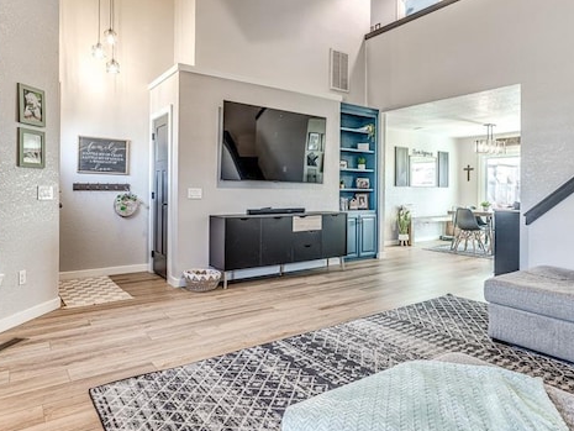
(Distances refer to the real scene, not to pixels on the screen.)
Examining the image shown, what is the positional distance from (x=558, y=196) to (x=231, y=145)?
12.1 feet

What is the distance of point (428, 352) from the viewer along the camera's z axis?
292 cm

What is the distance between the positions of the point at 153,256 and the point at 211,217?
4.19ft

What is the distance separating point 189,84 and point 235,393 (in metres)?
3.50

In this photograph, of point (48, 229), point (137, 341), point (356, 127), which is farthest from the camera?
point (356, 127)

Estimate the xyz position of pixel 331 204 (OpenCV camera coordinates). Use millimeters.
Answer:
(671, -182, 6059)

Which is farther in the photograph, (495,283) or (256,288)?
(256,288)

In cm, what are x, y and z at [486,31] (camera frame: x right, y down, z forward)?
(261, -242, 514)

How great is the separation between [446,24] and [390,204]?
3.89 metres

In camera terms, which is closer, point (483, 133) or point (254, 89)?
point (254, 89)

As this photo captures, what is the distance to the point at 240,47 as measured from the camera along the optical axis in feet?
17.1

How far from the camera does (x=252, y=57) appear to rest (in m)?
5.36

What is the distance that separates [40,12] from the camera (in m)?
3.27

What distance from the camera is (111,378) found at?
2.39 metres

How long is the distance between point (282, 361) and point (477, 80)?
4589 millimetres

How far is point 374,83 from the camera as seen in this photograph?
666cm

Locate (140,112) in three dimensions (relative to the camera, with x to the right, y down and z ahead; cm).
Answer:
(-208, -145, 525)

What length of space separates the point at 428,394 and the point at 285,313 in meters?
2.54

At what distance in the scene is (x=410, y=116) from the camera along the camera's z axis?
6.98m

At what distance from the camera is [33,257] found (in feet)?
11.0

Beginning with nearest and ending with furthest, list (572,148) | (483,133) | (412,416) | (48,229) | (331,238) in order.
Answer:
(412,416) → (48,229) → (572,148) → (331,238) → (483,133)

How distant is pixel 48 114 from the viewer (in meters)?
3.42

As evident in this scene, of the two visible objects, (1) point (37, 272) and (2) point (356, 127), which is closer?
(1) point (37, 272)
